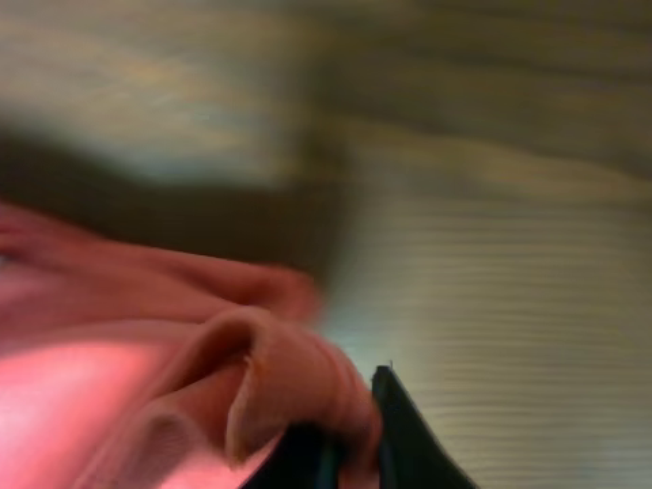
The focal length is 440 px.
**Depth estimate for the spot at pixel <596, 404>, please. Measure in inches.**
7 inches, roughly.

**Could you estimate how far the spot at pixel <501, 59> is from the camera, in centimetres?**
The camera is 15 centimetres from the spot at pixel <501, 59>.

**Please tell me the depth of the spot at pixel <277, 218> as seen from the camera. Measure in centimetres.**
I'd estimate 16 centimetres.

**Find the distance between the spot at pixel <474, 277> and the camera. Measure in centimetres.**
Close to 17 centimetres.

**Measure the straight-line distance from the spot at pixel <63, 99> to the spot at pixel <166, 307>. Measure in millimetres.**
About 74 millimetres.

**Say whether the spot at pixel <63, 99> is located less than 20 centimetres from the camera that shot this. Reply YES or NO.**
YES

